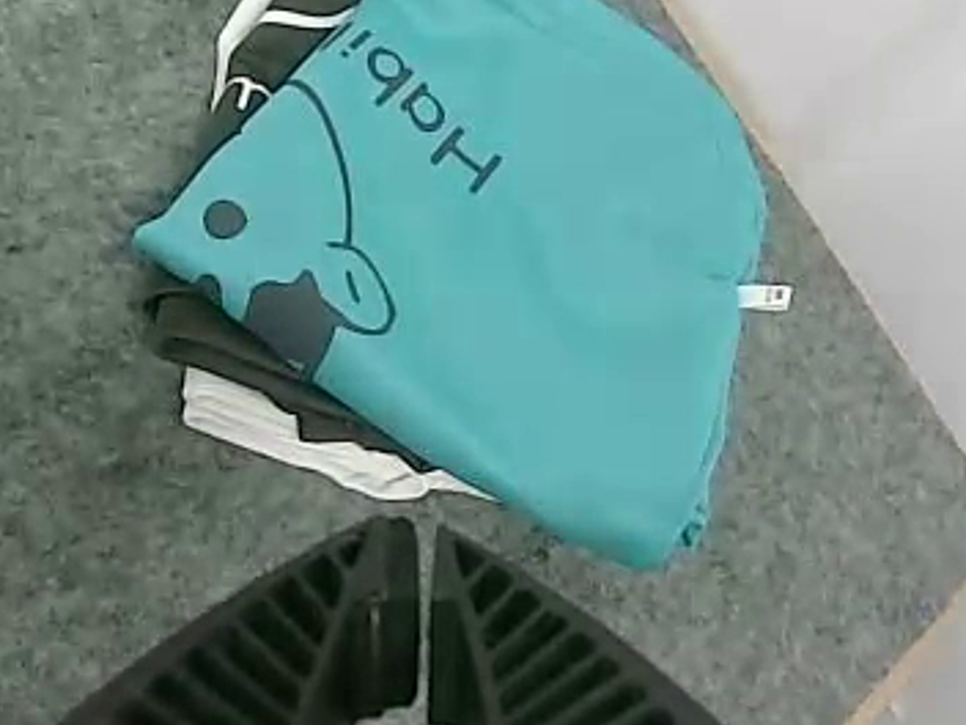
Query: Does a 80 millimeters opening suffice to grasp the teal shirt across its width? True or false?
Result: false
